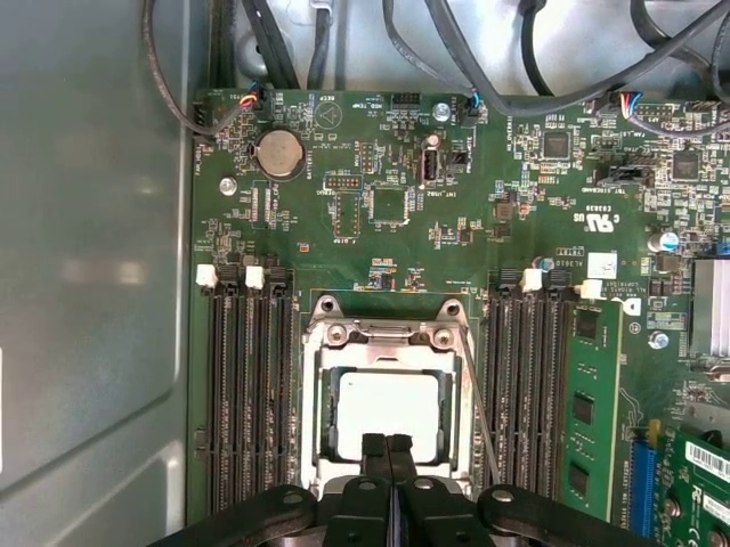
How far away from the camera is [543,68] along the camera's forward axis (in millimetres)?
212

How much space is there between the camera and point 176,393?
19.6 cm

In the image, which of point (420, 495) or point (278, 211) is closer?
point (420, 495)

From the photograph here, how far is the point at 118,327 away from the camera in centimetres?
15.2

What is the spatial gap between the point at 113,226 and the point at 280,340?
0.083 m

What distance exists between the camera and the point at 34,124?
0.369ft

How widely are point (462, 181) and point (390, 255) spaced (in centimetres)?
4.6

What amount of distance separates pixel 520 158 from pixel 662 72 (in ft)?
0.275

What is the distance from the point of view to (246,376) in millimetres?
203

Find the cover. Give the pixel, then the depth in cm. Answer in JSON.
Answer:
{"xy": [389, 334], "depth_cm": 19.7}

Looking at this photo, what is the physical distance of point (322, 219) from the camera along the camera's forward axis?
203mm

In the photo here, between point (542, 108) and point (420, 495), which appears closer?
point (420, 495)

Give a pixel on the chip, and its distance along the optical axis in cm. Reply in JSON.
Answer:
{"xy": [389, 417], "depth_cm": 19.5}

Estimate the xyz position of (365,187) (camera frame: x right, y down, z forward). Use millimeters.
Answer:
(1, -41, 202)

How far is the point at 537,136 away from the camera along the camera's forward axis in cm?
20.1

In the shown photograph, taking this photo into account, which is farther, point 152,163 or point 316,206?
point 316,206

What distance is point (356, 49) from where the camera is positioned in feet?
0.707

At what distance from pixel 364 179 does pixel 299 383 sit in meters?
0.096

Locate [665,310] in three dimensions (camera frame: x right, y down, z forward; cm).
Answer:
(13.6, 1.4, 20.1)
